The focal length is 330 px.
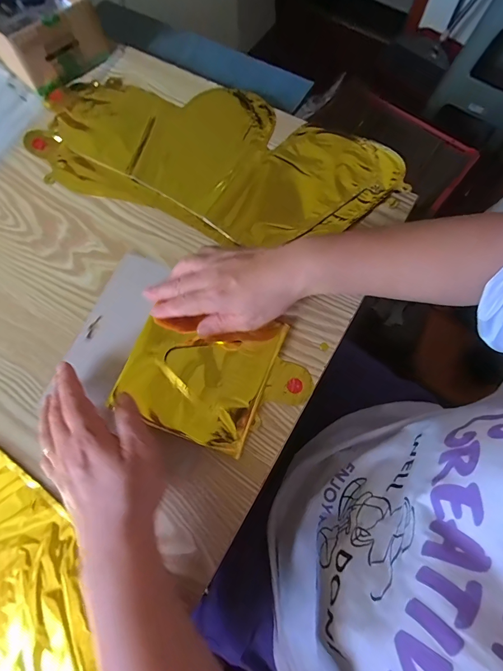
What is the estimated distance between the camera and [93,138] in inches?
17.23

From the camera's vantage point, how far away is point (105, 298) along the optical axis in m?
0.360

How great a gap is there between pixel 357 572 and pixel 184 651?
5.05 inches

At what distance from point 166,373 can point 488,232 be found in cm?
31.0

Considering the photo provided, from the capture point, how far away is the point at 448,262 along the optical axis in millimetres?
284

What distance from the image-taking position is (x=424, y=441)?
291mm

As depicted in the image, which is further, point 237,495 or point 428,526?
point 237,495

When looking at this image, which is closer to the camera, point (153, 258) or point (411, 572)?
point (411, 572)

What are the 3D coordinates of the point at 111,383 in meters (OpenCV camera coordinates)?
(-0.142, 0.049, 0.335)

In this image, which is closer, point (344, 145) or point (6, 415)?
point (6, 415)

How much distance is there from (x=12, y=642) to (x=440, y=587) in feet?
1.074

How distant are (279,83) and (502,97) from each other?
1513mm

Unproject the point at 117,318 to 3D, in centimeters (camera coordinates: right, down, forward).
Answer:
(-14.4, -1.8, 35.7)

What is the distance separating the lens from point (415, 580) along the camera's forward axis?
184 millimetres

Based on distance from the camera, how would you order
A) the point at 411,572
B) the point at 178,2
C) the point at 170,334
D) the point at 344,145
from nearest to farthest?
1. the point at 411,572
2. the point at 170,334
3. the point at 344,145
4. the point at 178,2

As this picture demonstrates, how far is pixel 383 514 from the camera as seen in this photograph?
10.95 inches

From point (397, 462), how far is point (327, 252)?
0.214 m

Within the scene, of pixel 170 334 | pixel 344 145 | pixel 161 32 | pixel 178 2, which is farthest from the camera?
pixel 178 2

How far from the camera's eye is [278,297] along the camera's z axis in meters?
0.298

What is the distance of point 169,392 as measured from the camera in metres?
0.319

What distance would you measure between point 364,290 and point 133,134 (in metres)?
0.369

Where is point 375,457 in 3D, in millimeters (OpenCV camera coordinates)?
(132, 130, 353)

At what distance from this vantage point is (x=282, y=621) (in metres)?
0.366
